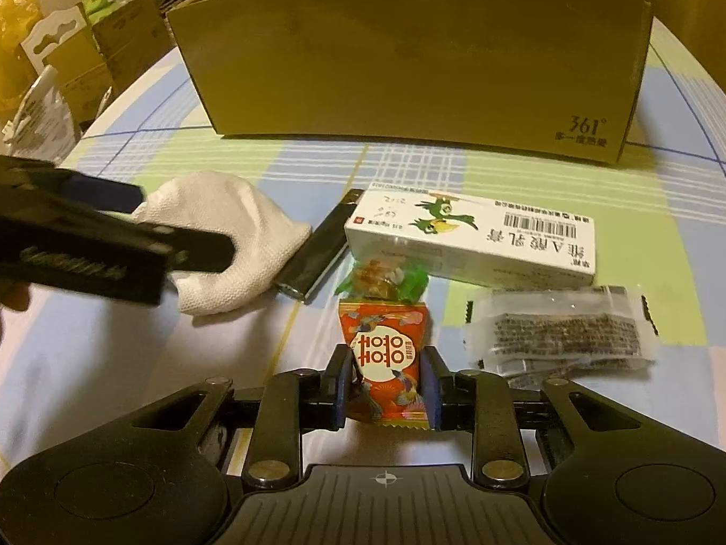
Query: Would the white carton seen at (479, 240) take up more room on the table than the cardboard box seen at (485, 38)?
Result: no
Query: When packing a bag, which of the cardboard box seen at (485, 38) or the white carton seen at (479, 240) is the bulkier item to fit in?
Result: the cardboard box
Query: In standard image coordinates, is the x value of the cardboard box seen at (485, 38) greater than half the image width?
Result: yes
